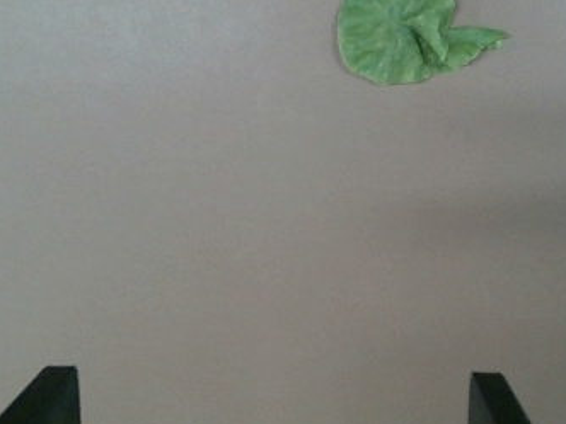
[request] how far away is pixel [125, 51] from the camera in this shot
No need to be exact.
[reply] about 63 cm
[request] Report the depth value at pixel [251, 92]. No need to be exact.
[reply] about 63 cm
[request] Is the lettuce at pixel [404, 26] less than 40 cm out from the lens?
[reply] no
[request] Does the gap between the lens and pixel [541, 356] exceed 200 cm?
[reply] no
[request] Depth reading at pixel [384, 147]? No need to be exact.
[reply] about 63 cm
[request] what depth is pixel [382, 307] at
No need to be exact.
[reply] about 67 cm
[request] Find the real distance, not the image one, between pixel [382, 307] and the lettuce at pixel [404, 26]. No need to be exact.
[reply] about 28 cm
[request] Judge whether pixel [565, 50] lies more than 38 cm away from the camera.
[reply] yes
